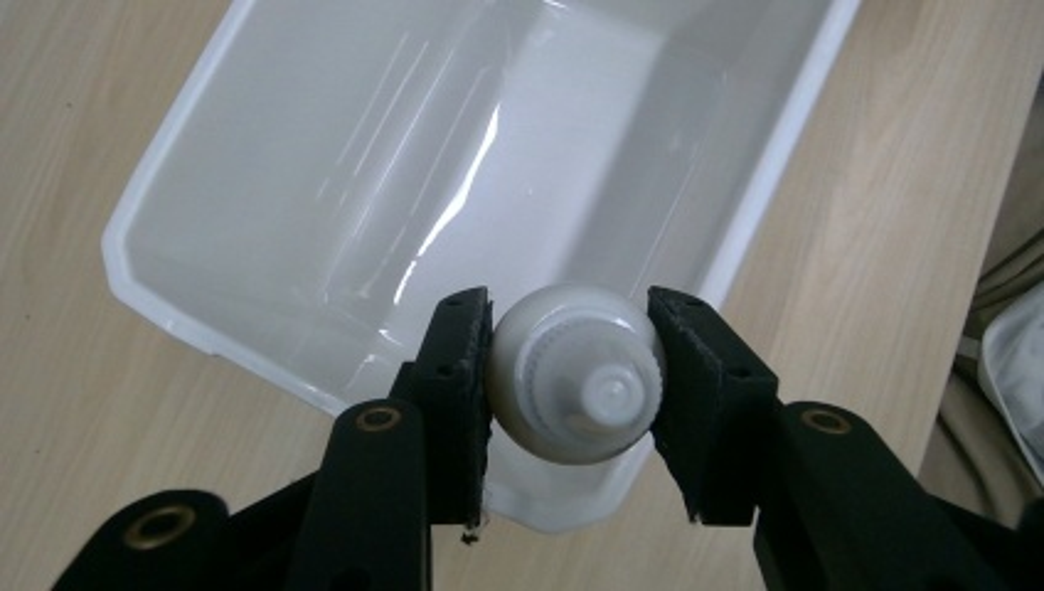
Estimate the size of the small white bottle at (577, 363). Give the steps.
Actual size ≈ 3.0 cm
Opposite edges: (577, 284), (577, 464)
Apparent size = 464 - 284 = 180 px
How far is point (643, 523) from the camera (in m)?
0.26
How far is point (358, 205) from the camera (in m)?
0.29
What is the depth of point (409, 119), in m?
0.29
